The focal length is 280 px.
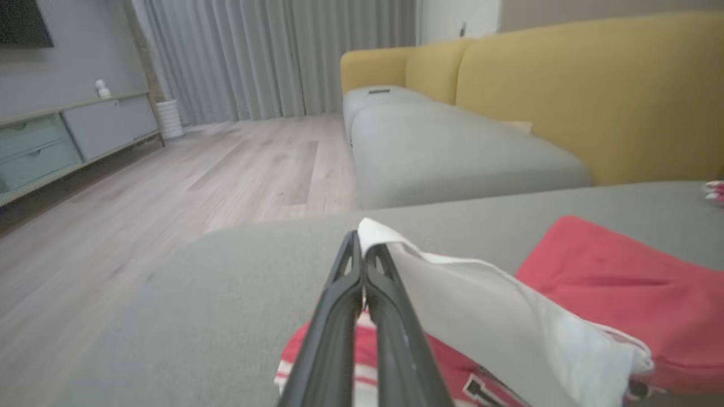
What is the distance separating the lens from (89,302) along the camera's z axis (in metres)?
0.834

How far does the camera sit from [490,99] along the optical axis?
122.4cm

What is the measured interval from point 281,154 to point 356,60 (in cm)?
126.2

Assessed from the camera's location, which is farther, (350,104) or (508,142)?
(350,104)

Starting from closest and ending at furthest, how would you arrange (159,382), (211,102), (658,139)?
1. (159,382)
2. (658,139)
3. (211,102)

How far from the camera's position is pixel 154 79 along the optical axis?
105.66 inches

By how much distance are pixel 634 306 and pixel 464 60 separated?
156.3cm

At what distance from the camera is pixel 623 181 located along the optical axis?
2.185 feet

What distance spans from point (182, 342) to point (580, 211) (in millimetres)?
532

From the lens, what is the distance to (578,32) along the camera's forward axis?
771 millimetres

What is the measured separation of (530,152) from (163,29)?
4055 mm

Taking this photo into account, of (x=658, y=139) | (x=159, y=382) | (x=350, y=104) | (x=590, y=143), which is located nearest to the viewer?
(x=159, y=382)

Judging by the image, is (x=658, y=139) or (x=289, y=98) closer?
(x=658, y=139)

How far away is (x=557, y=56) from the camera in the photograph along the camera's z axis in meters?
0.828

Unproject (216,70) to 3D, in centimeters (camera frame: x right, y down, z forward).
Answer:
(-175.9, -175.3, 328.7)

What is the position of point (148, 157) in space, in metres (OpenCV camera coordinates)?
(-1.801, -0.491, 2.283)

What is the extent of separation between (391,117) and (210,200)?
3.328 feet

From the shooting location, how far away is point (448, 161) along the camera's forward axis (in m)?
0.708

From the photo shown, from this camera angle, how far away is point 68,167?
159.6cm

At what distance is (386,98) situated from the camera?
5.772 feet

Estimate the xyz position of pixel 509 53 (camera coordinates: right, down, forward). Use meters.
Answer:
(0.584, -0.640, 1.066)

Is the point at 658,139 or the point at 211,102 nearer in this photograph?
the point at 658,139

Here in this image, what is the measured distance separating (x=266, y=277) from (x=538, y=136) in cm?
100.1
